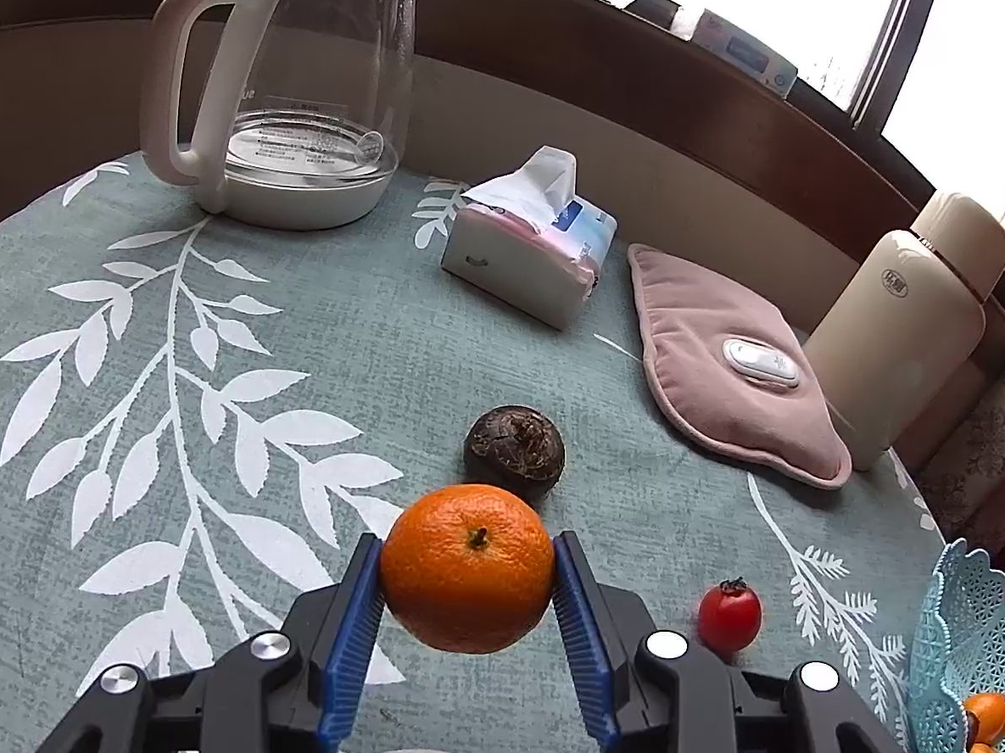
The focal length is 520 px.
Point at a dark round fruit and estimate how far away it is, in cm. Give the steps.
Position in the image: (513, 448)
Edge pixels: (469, 432), (563, 467)
Span in the image = sqrt((563 - 469)^2 + (467 - 432)^2) = 100 px
Physical span: about 4.1 cm
Distance from the camera = focal length * physical span / span in the image = 520 * 4.1 / 100 = 21.3 cm
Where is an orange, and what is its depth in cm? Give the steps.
Position in the image: (466, 563)
Edge pixels: (380, 568), (552, 568)
Span in the image = 552 - 380 = 172 px
Physical span: about 3.7 cm
Distance from the camera = focal length * physical span / span in the image = 520 * 3.7 / 172 = 11.2 cm
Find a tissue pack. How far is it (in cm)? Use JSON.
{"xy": [527, 242], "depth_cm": 29.7}
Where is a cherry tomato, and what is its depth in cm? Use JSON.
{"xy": [729, 609], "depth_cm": 18.1}
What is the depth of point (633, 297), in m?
0.40
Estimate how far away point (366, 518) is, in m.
0.18
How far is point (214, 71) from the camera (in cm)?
23.7
